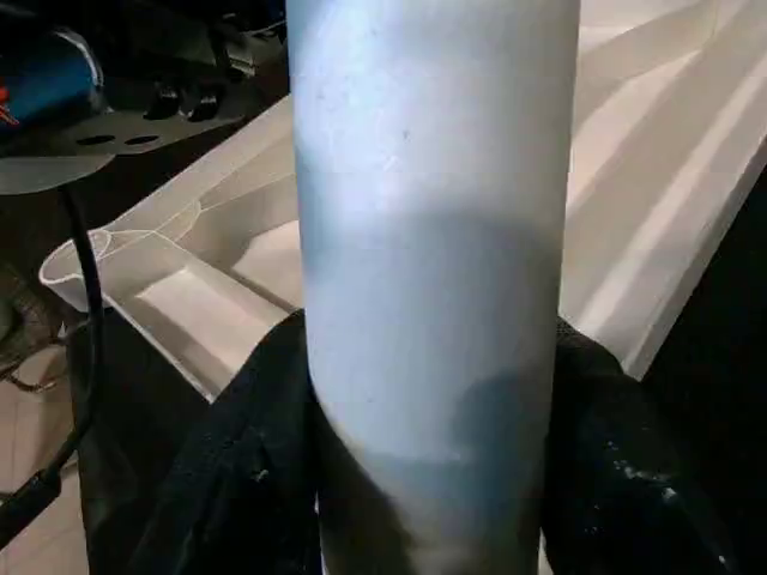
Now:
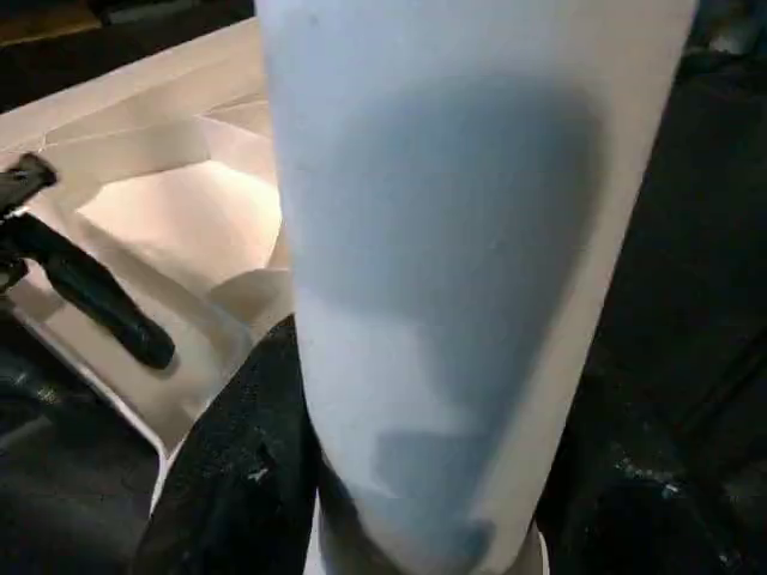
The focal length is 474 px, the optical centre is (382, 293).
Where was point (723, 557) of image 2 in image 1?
on the gripper
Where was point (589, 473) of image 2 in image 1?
on the gripper
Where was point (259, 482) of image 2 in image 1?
on the gripper
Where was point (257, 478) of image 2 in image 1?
on the gripper
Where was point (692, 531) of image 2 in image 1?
on the gripper
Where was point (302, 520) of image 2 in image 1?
on the gripper
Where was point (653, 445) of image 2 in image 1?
on the gripper
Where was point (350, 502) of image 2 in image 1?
on the gripper
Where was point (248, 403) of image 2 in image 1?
on the gripper
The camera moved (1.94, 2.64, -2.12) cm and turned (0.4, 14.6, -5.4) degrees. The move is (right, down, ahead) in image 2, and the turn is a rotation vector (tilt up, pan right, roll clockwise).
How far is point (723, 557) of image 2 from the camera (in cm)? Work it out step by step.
Match in image 1: it moves with the camera, so can't triangulate
Estimated depth ≈ 5.1 cm
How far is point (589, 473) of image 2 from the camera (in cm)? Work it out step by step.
Match in image 1: it moves with the camera, so can't triangulate
Estimated depth ≈ 6.7 cm
